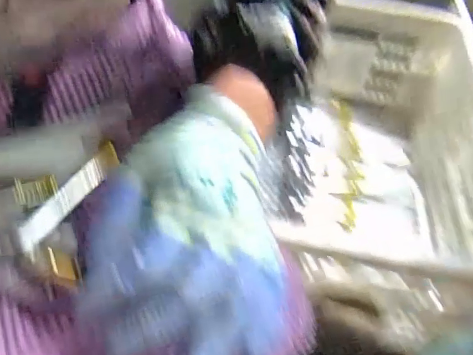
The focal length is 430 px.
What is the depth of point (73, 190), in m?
0.27
